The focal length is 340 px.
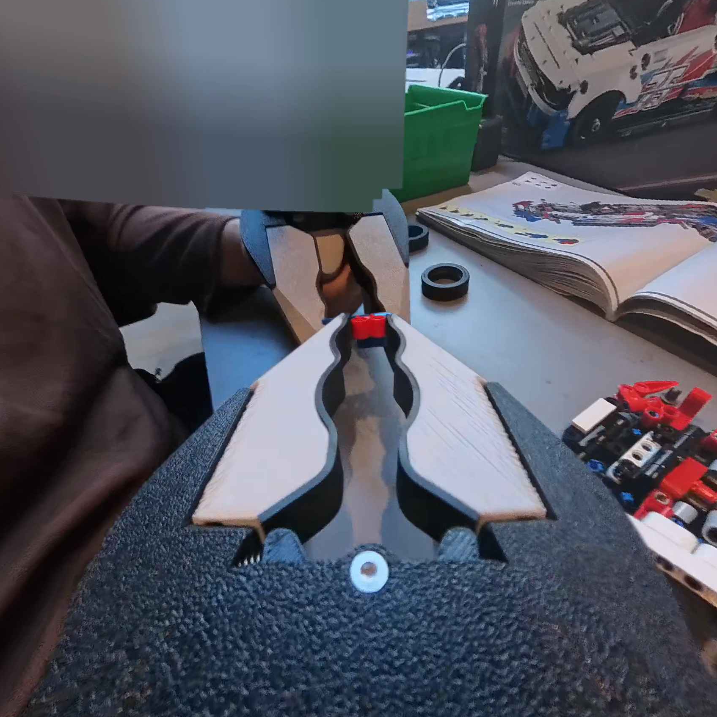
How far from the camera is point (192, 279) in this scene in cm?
31.6

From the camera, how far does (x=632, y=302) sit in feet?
0.765

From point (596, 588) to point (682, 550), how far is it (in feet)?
0.342

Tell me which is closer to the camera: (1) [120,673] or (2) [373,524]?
(1) [120,673]

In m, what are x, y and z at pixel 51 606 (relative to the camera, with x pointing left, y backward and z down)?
(0.138, -0.162, 0.112)

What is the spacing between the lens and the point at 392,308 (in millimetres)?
175

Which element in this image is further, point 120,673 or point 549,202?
point 549,202

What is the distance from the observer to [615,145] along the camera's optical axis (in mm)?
382

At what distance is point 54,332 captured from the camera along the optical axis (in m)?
0.215

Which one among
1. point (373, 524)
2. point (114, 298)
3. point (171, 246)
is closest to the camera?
point (373, 524)

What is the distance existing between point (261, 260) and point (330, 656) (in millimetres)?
172

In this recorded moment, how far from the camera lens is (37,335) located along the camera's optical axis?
204 mm

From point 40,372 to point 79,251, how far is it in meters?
0.116

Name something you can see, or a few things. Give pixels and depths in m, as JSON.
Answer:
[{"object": "open instruction book", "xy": [625, 264], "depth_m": 0.249}, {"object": "green bin", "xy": [440, 141], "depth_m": 0.422}]

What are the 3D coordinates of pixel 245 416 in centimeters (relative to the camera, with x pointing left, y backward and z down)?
(2.8, -8.6, 1.4)

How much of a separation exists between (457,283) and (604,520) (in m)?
0.251

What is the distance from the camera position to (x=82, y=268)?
0.258m

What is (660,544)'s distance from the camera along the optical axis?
0.390 ft
